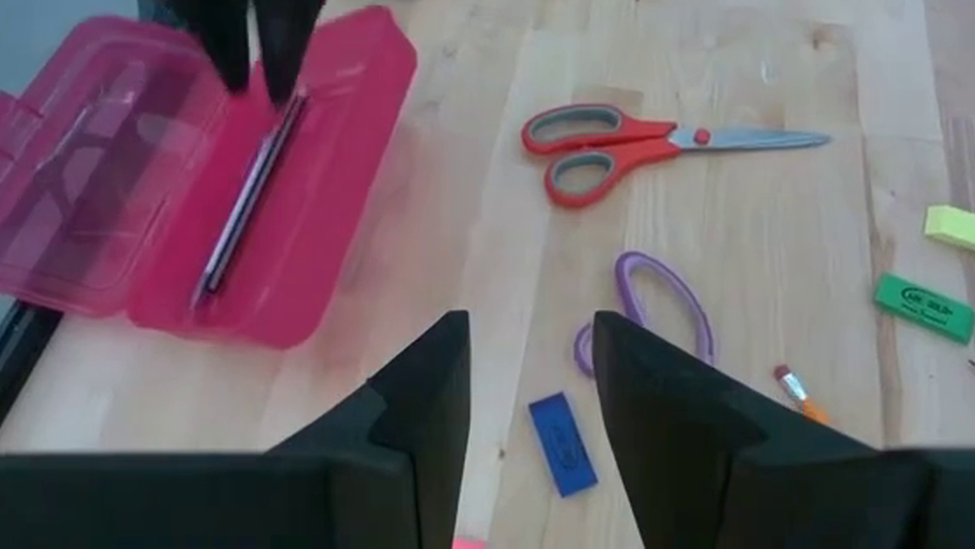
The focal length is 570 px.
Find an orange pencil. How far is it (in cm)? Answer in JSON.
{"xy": [789, 382], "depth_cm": 29.4}
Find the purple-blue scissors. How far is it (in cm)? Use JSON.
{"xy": [636, 260], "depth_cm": 33.0}
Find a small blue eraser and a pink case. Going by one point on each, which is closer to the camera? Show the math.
Small blue eraser: pixel (558, 433), depth ~ 29.4 cm
Pink case: pixel (73, 225), depth ~ 37.5 cm
Comparison: 29.4 < 37.5
Answer: small blue eraser
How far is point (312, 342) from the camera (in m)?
0.337
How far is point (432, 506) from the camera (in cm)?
7.1
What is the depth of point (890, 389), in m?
0.290
